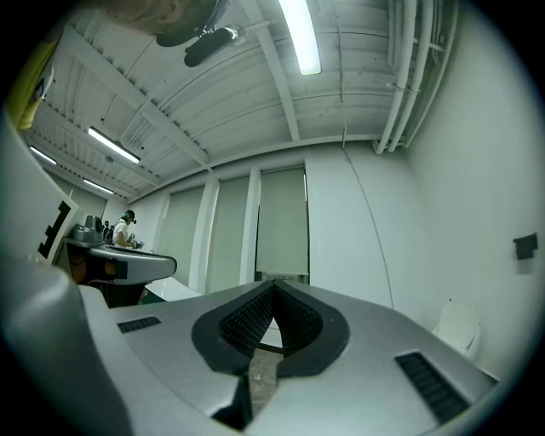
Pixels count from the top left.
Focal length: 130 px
**distance camera the point at (164,185)
[a] 2.62 metres [b] 1.68 metres**
a

**How far is the point at (352,220) from where the picture was taken?
[a] 1.31 metres [b] 0.91 metres**
a

**Compute the depth of the point at (176,203) in camera coordinates.
[a] 1.34 metres [b] 2.65 metres**
b

**So how far away from us is the point at (341,163) in this picture?
[a] 0.40 metres [b] 0.79 metres [c] 3.13 metres [d] 1.57 metres**
d

